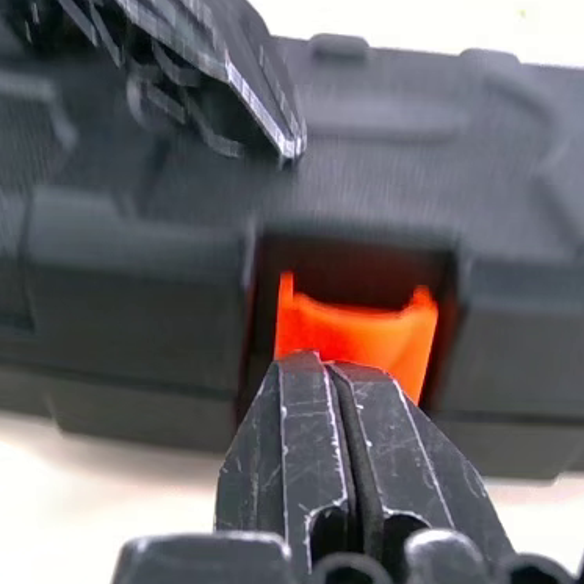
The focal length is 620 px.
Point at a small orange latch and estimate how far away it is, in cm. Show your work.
Position in the image: (351, 331)
Opposite edges: (275, 329), (432, 345)
Apparent size = √((432 − 275)² + (345 − 329)²) = 158 px
True size ≈ 2.8 cm
Distance from the camera = focal length × true size / apparent size = 620 × 2.8 / 158 = 11.0 cm
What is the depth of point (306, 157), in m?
0.120
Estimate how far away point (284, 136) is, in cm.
11.8
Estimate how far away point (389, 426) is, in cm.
7.3
